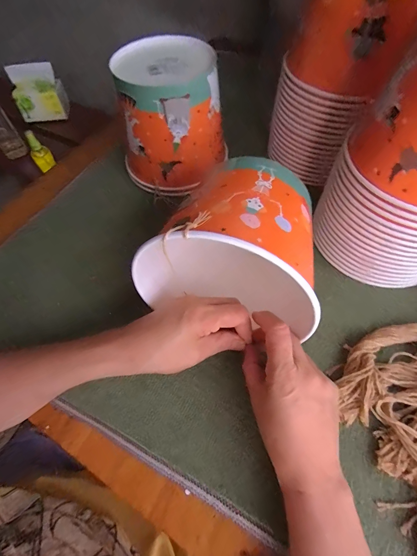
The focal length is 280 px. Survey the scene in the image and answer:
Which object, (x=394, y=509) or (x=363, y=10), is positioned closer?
(x=394, y=509)

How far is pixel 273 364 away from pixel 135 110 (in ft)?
1.073

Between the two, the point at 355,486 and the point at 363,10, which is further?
the point at 363,10

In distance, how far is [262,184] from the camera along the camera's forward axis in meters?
0.246

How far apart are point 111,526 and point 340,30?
0.575 m

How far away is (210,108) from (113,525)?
1.620 ft

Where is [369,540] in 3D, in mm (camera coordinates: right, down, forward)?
(131, 212, 231)

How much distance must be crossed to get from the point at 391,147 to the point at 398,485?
0.948 feet

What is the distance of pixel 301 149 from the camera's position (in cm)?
41.3

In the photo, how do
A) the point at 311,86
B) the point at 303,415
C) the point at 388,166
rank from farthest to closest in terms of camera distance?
1. the point at 311,86
2. the point at 388,166
3. the point at 303,415

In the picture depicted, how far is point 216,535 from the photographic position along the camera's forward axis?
0.244 metres

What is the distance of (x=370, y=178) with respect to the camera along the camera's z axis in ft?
0.874

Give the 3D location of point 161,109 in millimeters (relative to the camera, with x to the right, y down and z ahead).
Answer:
(-56, -199, 336)

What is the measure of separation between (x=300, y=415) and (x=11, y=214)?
1.508ft

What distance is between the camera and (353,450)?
10.36 inches

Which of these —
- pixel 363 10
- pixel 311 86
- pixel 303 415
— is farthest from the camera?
pixel 311 86

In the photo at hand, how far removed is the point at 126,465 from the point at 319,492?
0.173 m

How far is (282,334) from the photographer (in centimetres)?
23.8

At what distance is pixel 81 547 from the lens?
260 mm

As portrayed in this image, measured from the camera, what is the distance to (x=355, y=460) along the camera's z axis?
0.259 meters

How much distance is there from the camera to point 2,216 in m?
0.411

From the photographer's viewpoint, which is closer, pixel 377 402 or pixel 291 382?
pixel 291 382

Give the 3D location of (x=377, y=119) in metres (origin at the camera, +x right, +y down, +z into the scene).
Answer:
(0.147, -0.138, 0.248)
